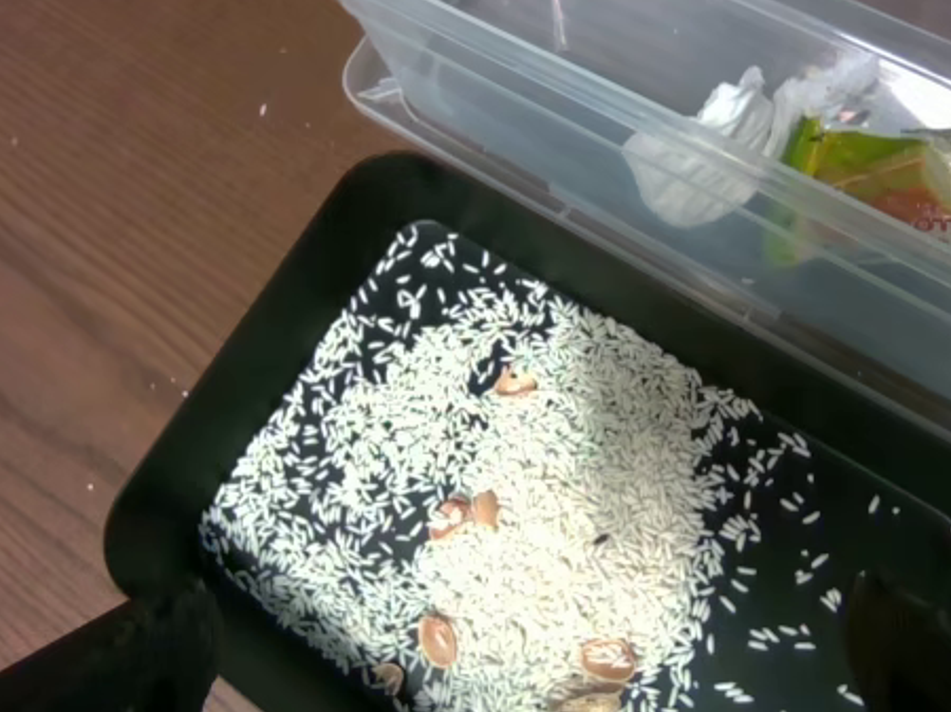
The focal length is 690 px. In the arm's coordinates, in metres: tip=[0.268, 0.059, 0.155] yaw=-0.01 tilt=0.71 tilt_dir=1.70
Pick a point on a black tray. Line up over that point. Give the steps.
Black tray: at (400, 189)
Going straight down, the gripper lands at: (570, 567)
Gap right in the image ≈ -0.065 m
Gap up in the image ≈ 0.144 m
Image right, in the arm's axes = (cos(yaw), sin(yaw)) = (cos(-0.01), sin(-0.01)) = (1.000, -0.010)
Image up, in the arm's axes = (-sin(yaw), cos(yaw)) = (0.010, 1.000)
Move = gap right × image right + gap up × image up = -0.065 × (1.000, -0.010) + 0.144 × (0.010, 1.000) = (-0.064, 0.145) m
New position = tip + move = (0.268, 0.059) + (-0.064, 0.145) = (0.204, 0.204) m
Distance to move = √((-0.064)² + 0.145²) = 0.158 m
Lined up before moving (within 0.02 m)? 0.158 ≥ 0.02, so no
